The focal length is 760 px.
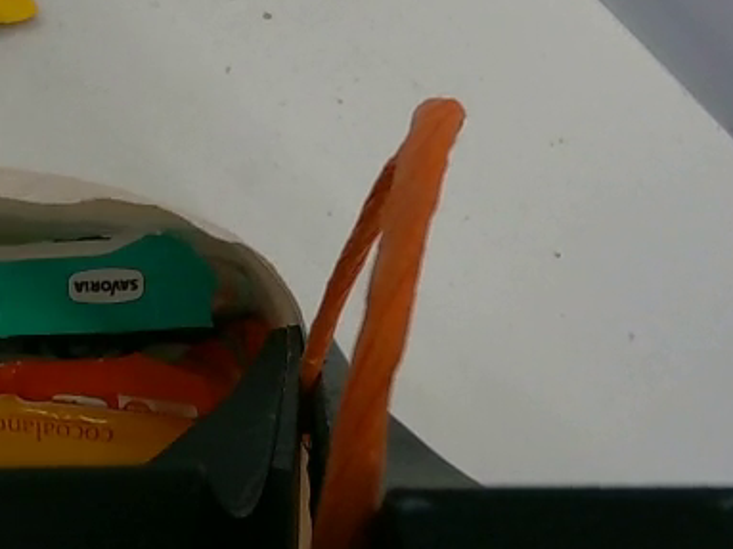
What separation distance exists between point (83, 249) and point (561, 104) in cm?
39.7

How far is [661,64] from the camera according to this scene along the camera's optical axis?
1.902ft

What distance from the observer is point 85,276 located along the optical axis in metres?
0.230

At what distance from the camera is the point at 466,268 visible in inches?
19.11

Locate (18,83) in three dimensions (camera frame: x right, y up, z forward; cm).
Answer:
(-19.5, 10.7, 40.2)

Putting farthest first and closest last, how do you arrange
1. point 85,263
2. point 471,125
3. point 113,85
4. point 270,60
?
1. point 471,125
2. point 270,60
3. point 113,85
4. point 85,263

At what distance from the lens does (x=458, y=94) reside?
50.8cm

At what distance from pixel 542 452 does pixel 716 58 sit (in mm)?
337

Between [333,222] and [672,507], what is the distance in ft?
1.402

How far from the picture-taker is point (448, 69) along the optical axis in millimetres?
509

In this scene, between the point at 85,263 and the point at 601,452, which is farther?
the point at 601,452

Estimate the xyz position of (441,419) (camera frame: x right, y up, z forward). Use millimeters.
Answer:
(44, -87, 460)

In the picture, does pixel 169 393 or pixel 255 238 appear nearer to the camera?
pixel 169 393

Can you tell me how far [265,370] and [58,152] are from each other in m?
0.337

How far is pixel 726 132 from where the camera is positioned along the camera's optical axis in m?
0.590

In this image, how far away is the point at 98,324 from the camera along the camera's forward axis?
23.1 centimetres

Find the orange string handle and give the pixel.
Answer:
(391, 247)

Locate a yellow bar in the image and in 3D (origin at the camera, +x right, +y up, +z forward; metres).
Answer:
(8,429), at (-0.119, -0.052, 0.244)

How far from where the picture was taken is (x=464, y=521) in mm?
33
